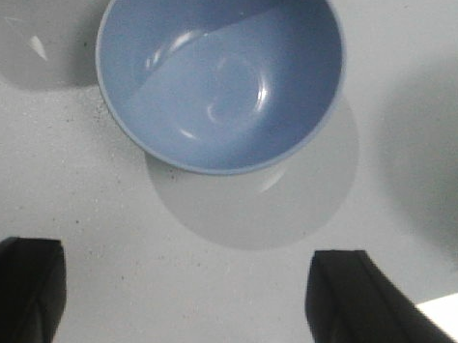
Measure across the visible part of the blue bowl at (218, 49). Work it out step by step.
Real size ≈ 13.2 cm
Opposite edges: (97, 65), (341, 65)
Size in pixels = 341 - 97 = 244 px
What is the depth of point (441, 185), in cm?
29.6
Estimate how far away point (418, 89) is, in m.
0.311
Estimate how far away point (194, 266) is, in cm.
29.0
